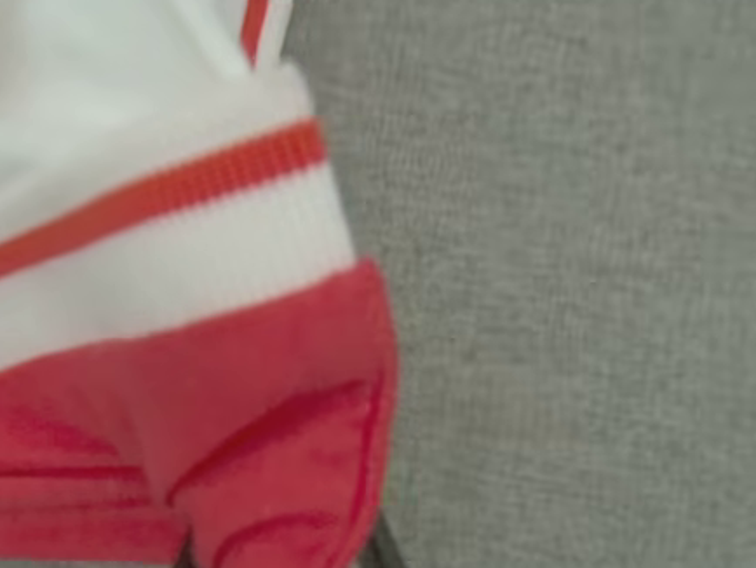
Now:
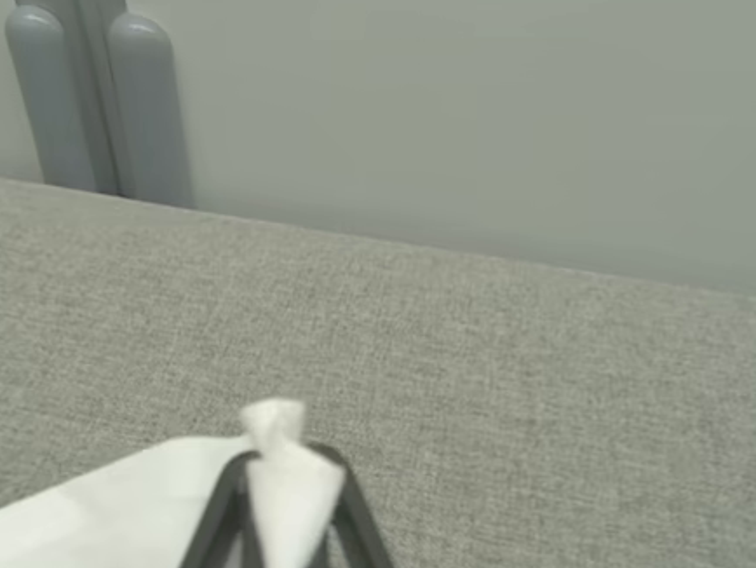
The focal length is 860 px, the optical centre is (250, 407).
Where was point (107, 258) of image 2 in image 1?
out of view
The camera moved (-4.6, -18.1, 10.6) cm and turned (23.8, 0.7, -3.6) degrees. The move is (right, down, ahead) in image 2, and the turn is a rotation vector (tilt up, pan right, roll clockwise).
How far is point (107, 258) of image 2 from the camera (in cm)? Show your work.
In image 1: out of view, so can't triangulate
Depth ≈ 23.3 cm
